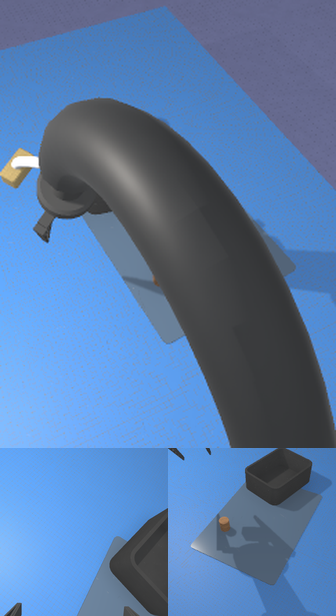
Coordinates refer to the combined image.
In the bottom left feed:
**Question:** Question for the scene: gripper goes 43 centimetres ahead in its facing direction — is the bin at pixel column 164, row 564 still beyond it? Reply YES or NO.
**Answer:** NO

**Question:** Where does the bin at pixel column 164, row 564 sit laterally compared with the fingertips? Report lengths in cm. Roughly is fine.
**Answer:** 25 centimetres to the right, approximately.

